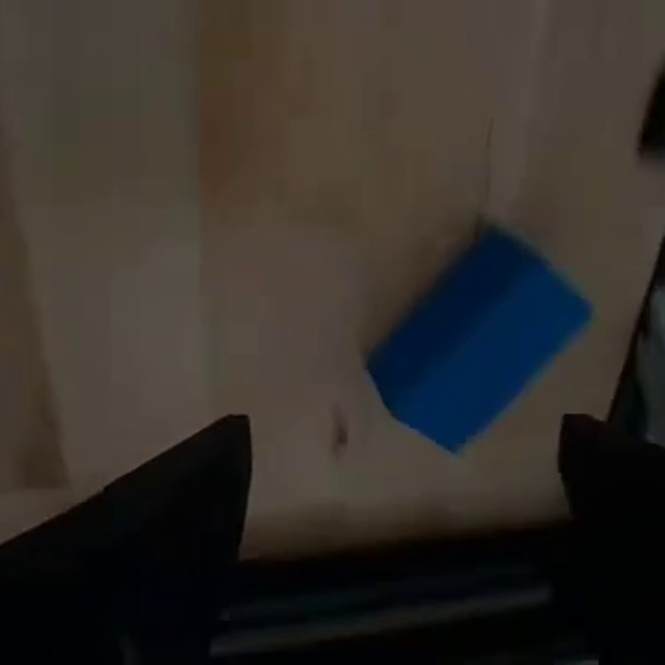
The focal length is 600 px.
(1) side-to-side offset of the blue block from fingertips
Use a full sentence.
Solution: Relative to the jaws, the side-to-side position of the blue block is 1.2 inches right.
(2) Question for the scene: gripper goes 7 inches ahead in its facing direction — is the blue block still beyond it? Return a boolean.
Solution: False
